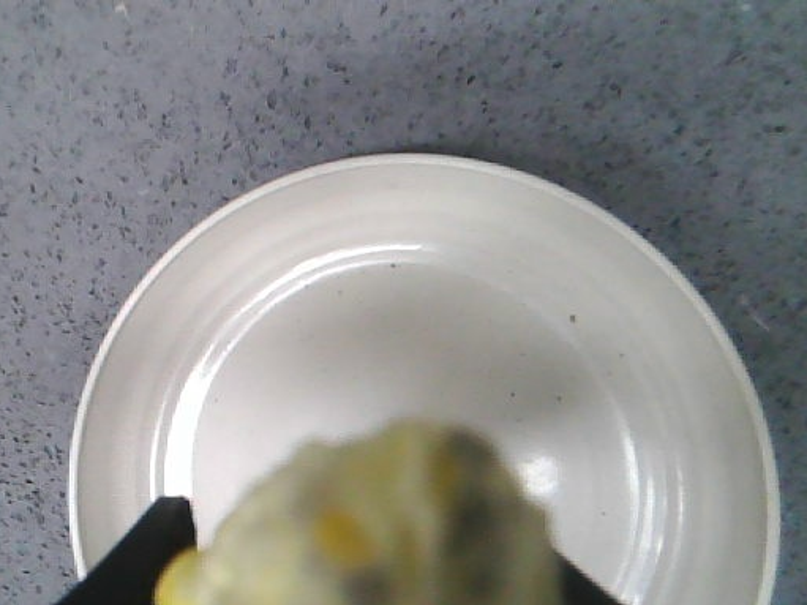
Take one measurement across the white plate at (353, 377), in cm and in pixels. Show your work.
True size ≈ 18.5 cm
Opposite edges: (105, 341), (767, 438)
Size in the image = √((767 − 105)² + (438 − 341)²) = 669 px
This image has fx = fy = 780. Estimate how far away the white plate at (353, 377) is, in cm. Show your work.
Depth = focal length × true size ÷ size in the image = 780 × 18.5 ÷ 669 = 21.6 cm
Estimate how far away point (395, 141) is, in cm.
24.4
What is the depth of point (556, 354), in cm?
23.1
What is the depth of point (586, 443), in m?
0.230
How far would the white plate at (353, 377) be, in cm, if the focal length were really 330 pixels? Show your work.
Depth = focal length × true size ÷ size in the image = 330 × 18.5 ÷ 669 = 9.1 cm
